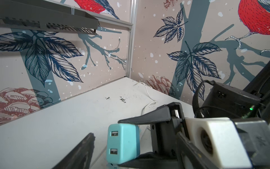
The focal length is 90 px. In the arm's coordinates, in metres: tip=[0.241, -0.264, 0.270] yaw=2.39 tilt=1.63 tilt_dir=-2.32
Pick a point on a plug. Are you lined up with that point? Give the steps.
Plug: at (122, 142)
Spot straight below the gripper: (129, 167)
Error right in the picture ≈ -0.010 m
Error up in the picture ≈ 0.012 m
Picture right, in the arm's axes = (cos(yaw), sin(yaw)) = (cos(2.39), sin(2.39)) = (-0.731, 0.683)
Picture up, in the arm's axes = (-sin(yaw), cos(yaw)) = (-0.683, -0.731)
Move = error right × picture right + error up × picture up = -0.010 × (-0.731, 0.683) + 0.012 × (-0.683, -0.731) = (-0.001, -0.016) m
New position = tip + move = (0.241, -0.264) + (-0.001, -0.016) = (0.240, -0.280) m
Length of the move = √((-0.001)² + (-0.016)²) = 0.016 m
Lined up (within 0.02 m)? 0.016 < 0.02, so yes
